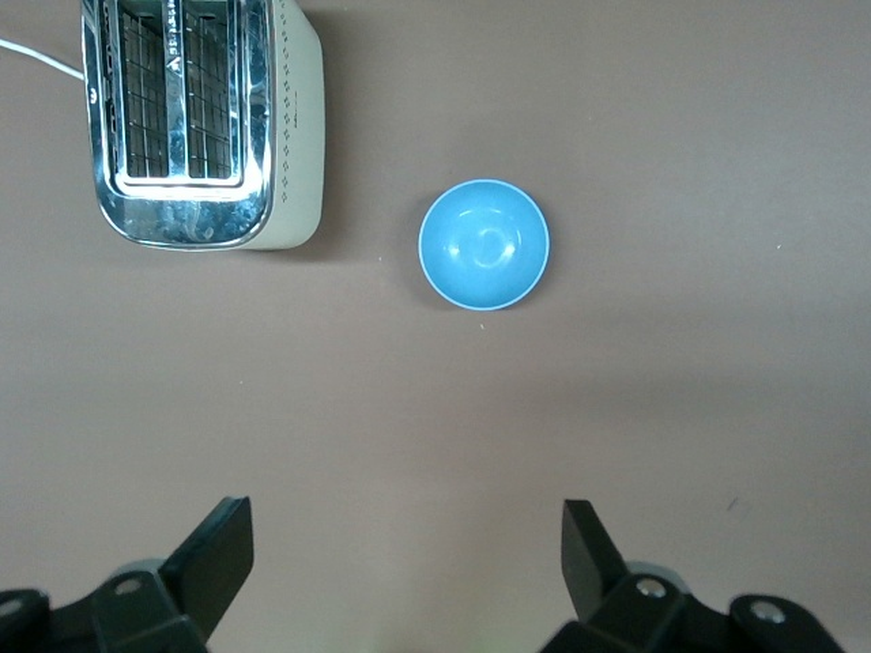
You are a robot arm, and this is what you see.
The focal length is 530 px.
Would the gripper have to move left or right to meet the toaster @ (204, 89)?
left
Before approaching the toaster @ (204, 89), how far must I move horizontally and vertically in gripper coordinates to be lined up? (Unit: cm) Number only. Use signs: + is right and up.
-18.9, 24.3
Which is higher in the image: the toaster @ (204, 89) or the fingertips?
the toaster @ (204, 89)
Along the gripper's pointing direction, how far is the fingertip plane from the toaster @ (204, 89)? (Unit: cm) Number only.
30.2
